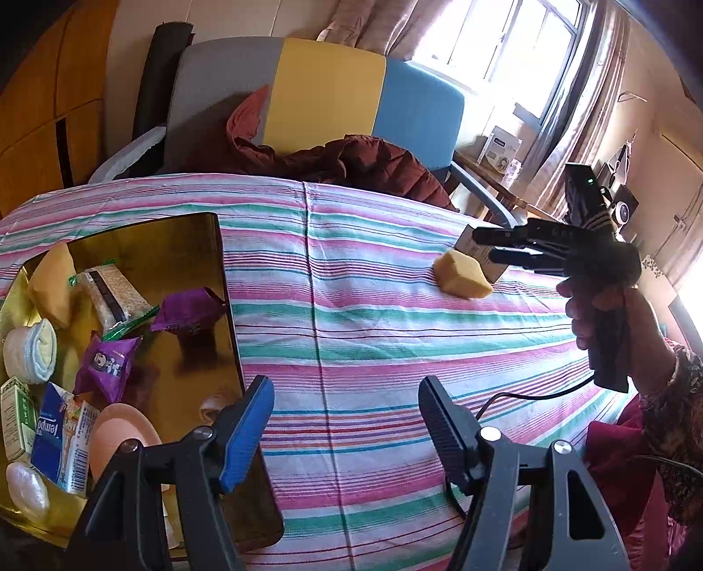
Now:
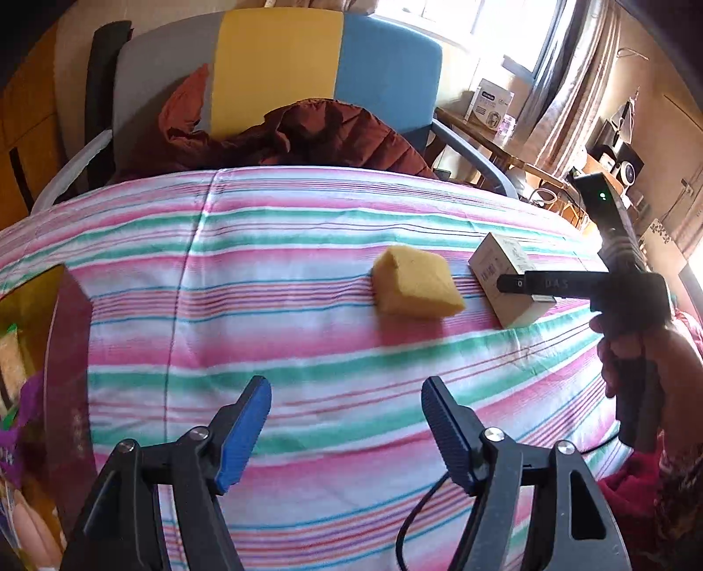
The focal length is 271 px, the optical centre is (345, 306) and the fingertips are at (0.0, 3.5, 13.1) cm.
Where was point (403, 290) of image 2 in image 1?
[460, 274]
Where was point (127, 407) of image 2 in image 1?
[275, 328]
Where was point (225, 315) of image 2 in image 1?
[349, 277]
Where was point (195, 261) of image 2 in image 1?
[313, 242]
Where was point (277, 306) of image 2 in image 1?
[383, 276]
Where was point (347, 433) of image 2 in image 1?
[438, 350]
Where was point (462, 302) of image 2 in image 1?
[491, 287]
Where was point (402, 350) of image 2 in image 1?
[458, 312]
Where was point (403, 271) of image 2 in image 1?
[458, 264]
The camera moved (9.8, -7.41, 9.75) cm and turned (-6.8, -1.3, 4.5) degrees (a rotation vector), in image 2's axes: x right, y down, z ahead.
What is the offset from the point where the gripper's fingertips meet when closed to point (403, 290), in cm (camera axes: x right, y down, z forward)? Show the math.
Match in image 1: (460, 274)
Lens distortion: too large to triangulate
Estimated depth ~ 20.1 cm
Right of the camera = (x - centre x) * depth / focal length = (403 - 345) * 20.1 / 271 = 4.3 cm
Down from the camera = (y - centre y) * depth / focal length = (290 - 306) * 20.1 / 271 = -1.2 cm
From the fingertips = (right, down, depth) - fingertips = (4.3, -1.2, 20.1) - (0.0, 3.5, 13.1) = (4.3, -4.7, 7.0) cm
Would closing now pinch that exact spot? no
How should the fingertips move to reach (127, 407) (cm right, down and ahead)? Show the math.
Match in image 1: (275, 328)
Lens distortion: too large to triangulate
Estimated depth ~ 13.2 cm
Right of the camera ~ -15.2 cm
Down from the camera ~ 7.0 cm
From the fingertips = (right, down, depth) - fingertips = (-15.2, 7.0, 13.2) - (0.0, 3.5, 13.1) = (-15.2, 3.5, 0.1) cm
Would closing now pinch that exact spot? no
